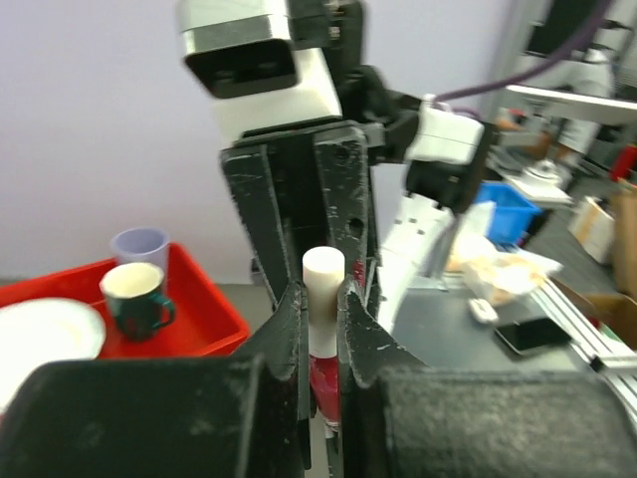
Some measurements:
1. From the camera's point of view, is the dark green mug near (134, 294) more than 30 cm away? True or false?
True
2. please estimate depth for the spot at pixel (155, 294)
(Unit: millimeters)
The depth of the spot at pixel (155, 294) is 593 mm.
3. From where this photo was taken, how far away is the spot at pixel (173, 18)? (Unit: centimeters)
Seen from the camera, the spot at pixel (173, 18) lies at a depth of 58 cm.
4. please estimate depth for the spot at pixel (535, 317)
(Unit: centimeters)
The distance from the camera to the spot at pixel (535, 317) is 81 cm.
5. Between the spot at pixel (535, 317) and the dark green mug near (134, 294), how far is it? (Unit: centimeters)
Measured in 3D, the distance from the dark green mug near (134, 294) to the spot at pixel (535, 317) is 77 cm.
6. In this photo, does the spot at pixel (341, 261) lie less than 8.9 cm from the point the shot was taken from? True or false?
False
